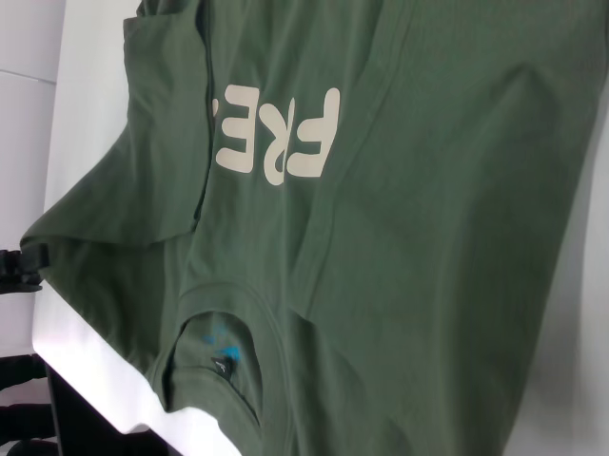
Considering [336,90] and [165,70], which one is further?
[165,70]

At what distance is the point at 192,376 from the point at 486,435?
0.24 m

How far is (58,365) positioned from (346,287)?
54.2 cm

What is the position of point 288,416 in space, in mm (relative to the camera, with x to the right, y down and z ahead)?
(-11, 100, 310)

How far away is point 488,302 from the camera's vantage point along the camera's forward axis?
8.56 inches

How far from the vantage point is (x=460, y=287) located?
22.5cm

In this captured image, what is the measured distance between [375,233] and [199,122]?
8.39 inches

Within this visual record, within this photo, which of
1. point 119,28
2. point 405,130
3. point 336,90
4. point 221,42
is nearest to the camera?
point 405,130

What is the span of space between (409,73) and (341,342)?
0.423ft

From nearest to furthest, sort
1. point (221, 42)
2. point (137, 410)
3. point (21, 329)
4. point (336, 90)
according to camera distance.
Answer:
point (336, 90) → point (221, 42) → point (137, 410) → point (21, 329)

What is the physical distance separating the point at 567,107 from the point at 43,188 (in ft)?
2.85

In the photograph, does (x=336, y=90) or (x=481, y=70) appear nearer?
(x=481, y=70)

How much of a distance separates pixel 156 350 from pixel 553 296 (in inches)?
13.29

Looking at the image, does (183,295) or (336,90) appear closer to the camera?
(336,90)

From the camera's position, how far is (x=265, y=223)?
1.151 feet

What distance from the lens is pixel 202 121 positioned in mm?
423

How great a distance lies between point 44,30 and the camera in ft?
2.92

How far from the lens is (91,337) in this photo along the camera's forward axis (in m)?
0.60

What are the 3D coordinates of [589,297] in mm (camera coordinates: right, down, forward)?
(98, 24, 204)

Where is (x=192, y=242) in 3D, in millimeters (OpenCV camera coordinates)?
(-84, 9, 414)

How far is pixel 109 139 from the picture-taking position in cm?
61.8

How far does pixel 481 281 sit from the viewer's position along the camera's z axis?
0.22 meters

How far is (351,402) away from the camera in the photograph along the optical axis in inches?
10.74
